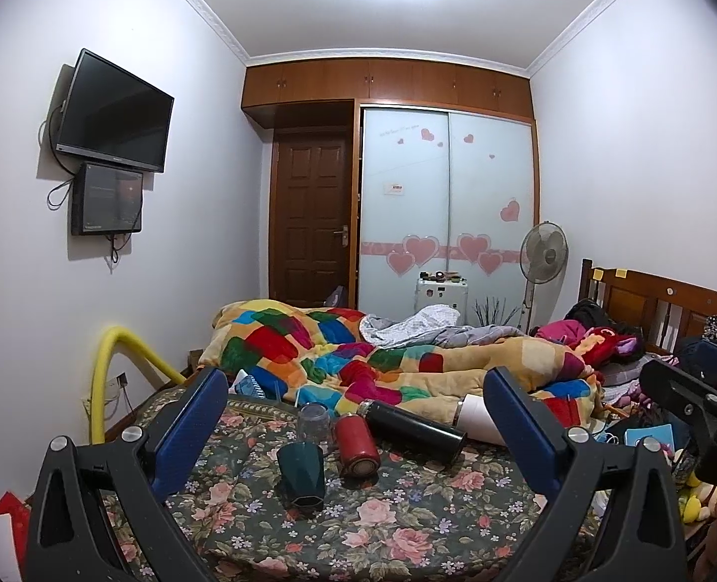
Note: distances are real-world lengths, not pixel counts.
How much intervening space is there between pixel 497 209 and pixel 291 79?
2.011 m

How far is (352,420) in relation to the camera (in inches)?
19.36

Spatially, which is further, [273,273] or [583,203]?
[273,273]

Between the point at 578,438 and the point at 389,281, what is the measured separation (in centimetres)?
232.0

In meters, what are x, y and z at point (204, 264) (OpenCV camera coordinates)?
(-1.068, -0.177, 1.939)

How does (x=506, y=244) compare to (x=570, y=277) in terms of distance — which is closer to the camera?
(x=570, y=277)

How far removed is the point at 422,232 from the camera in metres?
2.288

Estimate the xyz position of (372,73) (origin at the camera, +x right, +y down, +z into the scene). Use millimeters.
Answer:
(116, -1753, 2031)

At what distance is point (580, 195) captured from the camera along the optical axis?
1.544 m

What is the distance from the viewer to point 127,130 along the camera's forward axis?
919mm

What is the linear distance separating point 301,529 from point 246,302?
3.346 feet

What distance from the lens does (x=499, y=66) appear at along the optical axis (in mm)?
1895

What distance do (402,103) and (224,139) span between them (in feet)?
4.624

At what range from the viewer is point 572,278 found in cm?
170.2

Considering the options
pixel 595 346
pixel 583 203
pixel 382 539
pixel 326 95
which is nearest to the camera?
pixel 382 539

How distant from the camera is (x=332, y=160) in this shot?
278.2 cm

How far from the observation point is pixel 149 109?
1022 millimetres

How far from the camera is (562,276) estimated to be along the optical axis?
1844mm

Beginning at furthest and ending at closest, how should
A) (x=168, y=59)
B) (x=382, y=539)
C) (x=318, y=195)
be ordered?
(x=318, y=195)
(x=168, y=59)
(x=382, y=539)

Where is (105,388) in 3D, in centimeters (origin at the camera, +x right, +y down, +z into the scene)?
(-112.5, 45.0, 97.0)

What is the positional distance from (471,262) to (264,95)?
7.238ft

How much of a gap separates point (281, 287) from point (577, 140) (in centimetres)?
290.3

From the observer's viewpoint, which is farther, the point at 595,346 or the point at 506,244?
the point at 506,244
